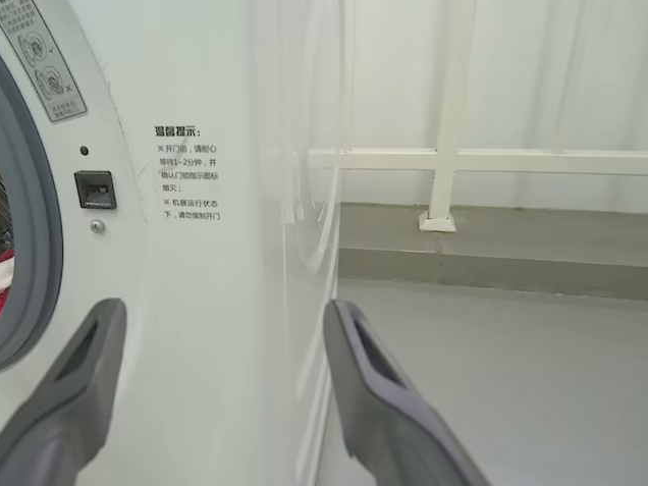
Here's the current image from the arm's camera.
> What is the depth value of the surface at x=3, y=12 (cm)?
22.1
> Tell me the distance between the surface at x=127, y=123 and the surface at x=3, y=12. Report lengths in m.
0.088
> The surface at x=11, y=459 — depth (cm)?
6.0
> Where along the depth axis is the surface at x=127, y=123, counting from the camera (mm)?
217
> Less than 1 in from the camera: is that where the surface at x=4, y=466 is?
no
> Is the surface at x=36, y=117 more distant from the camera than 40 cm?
no
